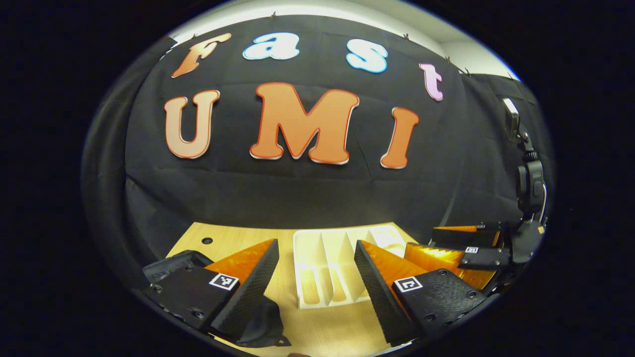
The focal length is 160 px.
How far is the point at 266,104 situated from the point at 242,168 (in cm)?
26.5

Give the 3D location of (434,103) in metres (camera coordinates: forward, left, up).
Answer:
(0.488, -0.545, 0.419)

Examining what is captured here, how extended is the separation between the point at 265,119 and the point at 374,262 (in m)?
0.51

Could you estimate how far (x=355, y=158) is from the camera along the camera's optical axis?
574 millimetres

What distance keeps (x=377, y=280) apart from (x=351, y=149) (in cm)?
52.9

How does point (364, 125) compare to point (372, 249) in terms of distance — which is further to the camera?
point (364, 125)

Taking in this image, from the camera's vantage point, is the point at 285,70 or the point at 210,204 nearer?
the point at 285,70

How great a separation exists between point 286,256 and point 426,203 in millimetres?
736

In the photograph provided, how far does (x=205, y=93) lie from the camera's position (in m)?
0.38

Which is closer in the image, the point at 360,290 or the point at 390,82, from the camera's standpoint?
the point at 360,290

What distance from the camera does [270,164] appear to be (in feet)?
1.76

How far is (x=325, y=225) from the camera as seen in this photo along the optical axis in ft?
2.34

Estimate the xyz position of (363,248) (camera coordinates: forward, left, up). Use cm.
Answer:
(12.8, -4.2, -6.6)

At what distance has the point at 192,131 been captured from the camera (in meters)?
0.43

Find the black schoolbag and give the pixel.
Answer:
(171,261)

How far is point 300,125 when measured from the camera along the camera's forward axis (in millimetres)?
483

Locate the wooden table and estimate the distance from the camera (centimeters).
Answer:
[233,239], 58.4 centimeters

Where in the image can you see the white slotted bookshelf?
[330, 270]

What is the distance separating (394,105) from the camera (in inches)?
19.56

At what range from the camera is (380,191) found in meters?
0.65
